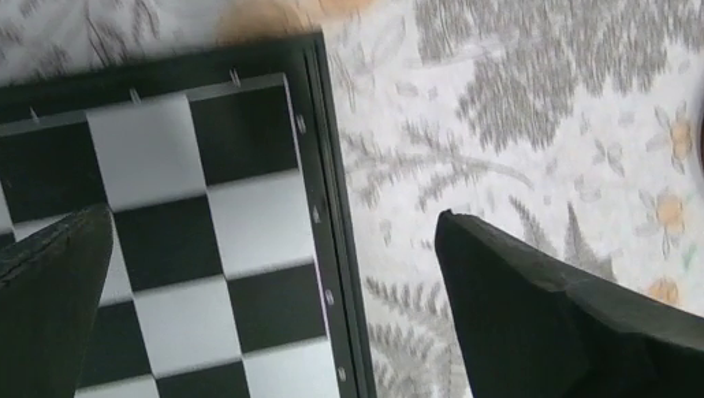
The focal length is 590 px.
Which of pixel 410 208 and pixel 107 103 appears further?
pixel 410 208

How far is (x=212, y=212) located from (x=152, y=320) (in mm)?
49

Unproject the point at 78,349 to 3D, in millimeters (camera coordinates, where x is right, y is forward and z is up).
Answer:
(-60, 124, -33)

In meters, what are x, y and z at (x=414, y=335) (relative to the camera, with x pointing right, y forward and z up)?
(0.027, 0.276, -0.061)

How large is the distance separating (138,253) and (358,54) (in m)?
0.115

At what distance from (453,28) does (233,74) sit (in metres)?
0.092

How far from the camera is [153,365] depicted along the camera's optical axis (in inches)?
9.01

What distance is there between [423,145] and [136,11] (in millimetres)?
126

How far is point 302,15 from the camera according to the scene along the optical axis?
0.728 feet

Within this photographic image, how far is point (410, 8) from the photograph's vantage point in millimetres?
231

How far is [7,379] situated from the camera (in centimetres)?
8.9

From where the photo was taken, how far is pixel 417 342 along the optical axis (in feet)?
0.911

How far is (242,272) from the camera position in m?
0.226

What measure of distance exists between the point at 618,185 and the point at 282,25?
166 millimetres

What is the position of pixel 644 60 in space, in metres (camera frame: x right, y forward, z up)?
(0.123, 0.261, 0.059)

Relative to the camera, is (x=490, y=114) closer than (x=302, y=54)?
No

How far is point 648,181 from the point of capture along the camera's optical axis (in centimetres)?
27.9

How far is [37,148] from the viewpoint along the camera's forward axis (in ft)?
0.638

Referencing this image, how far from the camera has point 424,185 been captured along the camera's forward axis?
10.03 inches

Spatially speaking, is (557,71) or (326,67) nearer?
(326,67)

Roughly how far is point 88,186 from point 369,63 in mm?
117

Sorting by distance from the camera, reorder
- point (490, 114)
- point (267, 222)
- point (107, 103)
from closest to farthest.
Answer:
1. point (107, 103)
2. point (267, 222)
3. point (490, 114)

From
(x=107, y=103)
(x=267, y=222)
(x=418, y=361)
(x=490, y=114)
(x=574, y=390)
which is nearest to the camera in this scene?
(x=574, y=390)
